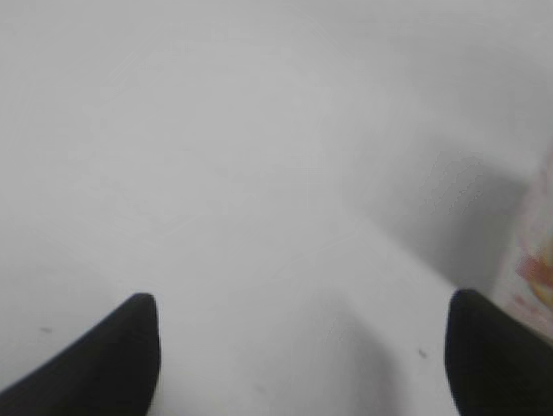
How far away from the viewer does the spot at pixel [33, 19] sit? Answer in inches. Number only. 10.8
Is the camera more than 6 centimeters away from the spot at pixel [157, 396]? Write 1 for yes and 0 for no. 1
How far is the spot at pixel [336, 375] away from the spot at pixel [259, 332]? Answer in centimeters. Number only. 2.9
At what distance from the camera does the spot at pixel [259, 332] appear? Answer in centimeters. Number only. 16.6
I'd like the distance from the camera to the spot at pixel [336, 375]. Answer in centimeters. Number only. 15.7
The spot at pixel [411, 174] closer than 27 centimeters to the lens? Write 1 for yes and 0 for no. 1
